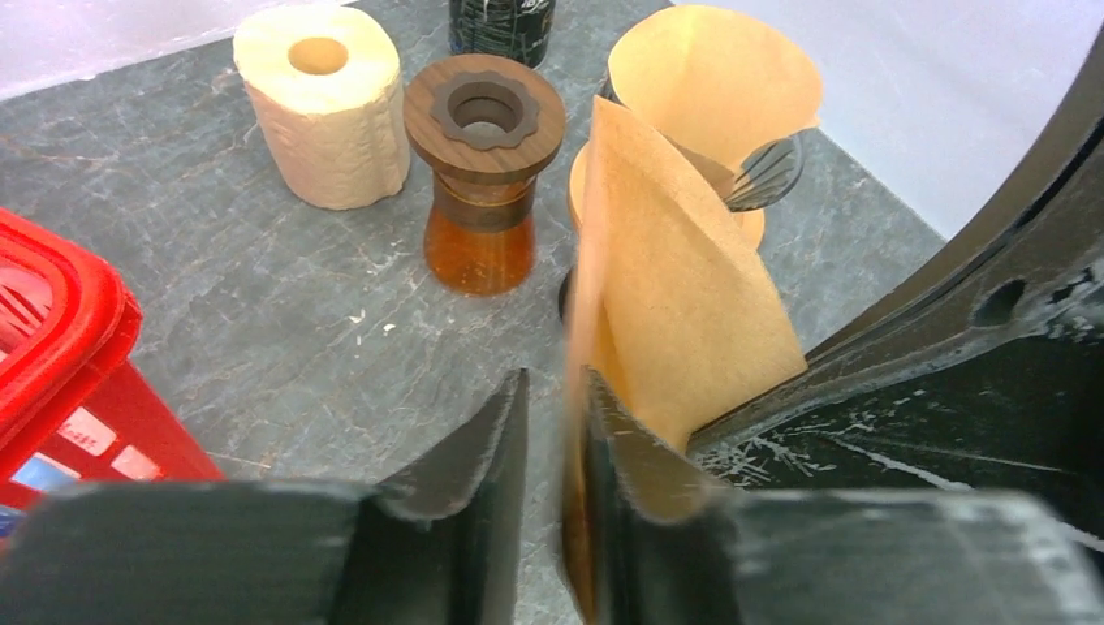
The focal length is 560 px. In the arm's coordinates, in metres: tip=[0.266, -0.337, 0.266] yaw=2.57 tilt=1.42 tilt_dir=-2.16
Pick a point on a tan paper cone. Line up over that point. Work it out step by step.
Tan paper cone: pixel (715, 77)
Where the gripper would land: (499, 541)
Gap right in the picture ~ 0.093 m
Gap up in the picture ~ 0.206 m
Picture right, in the arm's axes = (cos(yaw), sin(yaw)) = (cos(2.57), sin(2.57)) = (-0.841, 0.541)
Picture up, in the arm's axes = (-sin(yaw), cos(yaw)) = (-0.541, -0.841)
Move = gap right * picture right + gap up * picture up = 0.093 * (-0.841, 0.541) + 0.206 * (-0.541, -0.841) = (-0.190, -0.123) m
New position = tip + move = (0.266, -0.337) + (-0.190, -0.123) = (0.076, -0.460) m
Distance to move = sqrt((-0.190)**2 + (-0.123)**2) = 0.226 m
Lined up already (within 0.02 m)? 0.226 >= 0.02, so no
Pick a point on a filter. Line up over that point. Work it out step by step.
Filter: pixel (677, 300)
Where the gripper would land: (499, 541)
Gap right in the picture ~ 0.026 m
Gap up in the picture ~ 0.012 m
Picture right, in the arm's axes = (cos(yaw), sin(yaw)) = (cos(2.57), sin(2.57)) = (-0.841, 0.541)
Picture up, in the arm's axes = (-sin(yaw), cos(yaw)) = (-0.541, -0.841)
Move = gap right * picture right + gap up * picture up = 0.026 * (-0.841, 0.541) + 0.012 * (-0.541, -0.841) = (-0.028, 0.004) m
New position = tip + move = (0.266, -0.337) + (-0.028, 0.004) = (0.238, -0.333) m
Distance to move = sqrt((-0.028)**2 + 0.004**2) = 0.028 m
Lined up already (within 0.02 m)? 0.028 >= 0.02, so no
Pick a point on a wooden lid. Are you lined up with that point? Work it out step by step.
Wooden lid: pixel (430, 120)
Where the gripper would land: (499, 541)
Gap right in the picture ~ -0.061 m
Gap up in the picture ~ 0.210 m
Picture right, in the arm's axes = (cos(yaw), sin(yaw)) = (cos(2.57), sin(2.57)) = (-0.841, 0.541)
Picture up, in the arm's axes = (-sin(yaw), cos(yaw)) = (-0.541, -0.841)
Move = gap right * picture right + gap up * picture up = -0.061 * (-0.841, 0.541) + 0.210 * (-0.541, -0.841) = (-0.062, -0.210) m
New position = tip + move = (0.266, -0.337) + (-0.062, -0.210) = (0.204, -0.547) m
Distance to move = sqrt((-0.062)**2 + (-0.210)**2) = 0.219 m
Lined up (within 0.02 m)? 0.219 >= 0.02, so no
